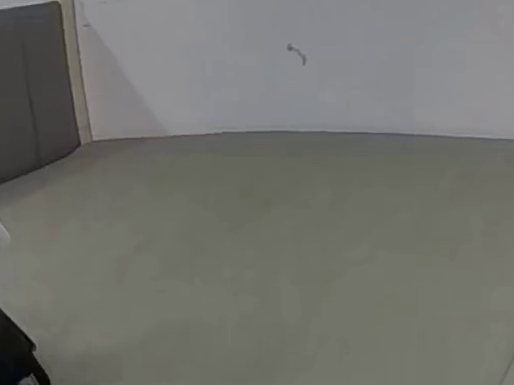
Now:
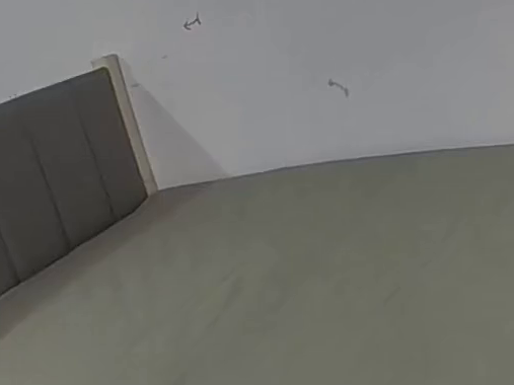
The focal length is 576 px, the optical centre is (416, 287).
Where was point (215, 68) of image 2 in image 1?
[171, 17]
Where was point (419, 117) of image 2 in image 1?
[377, 95]
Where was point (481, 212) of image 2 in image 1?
[430, 196]
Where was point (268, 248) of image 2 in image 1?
[189, 207]
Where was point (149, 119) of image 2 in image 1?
[95, 63]
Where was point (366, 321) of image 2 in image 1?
[281, 295]
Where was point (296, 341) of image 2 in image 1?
[196, 308]
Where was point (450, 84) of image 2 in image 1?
[415, 65]
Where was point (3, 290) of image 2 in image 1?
out of view
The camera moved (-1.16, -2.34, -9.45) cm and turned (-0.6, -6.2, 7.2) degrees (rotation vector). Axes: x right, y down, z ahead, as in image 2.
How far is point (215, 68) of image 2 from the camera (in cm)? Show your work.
Match in image 1: (171, 17)
Lens distortion: too large to triangulate
Estimated depth ~ 126.7 cm
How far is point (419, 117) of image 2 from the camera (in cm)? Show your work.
Match in image 1: (377, 95)
Lens distortion: too large to triangulate
Estimated depth ~ 122.2 cm
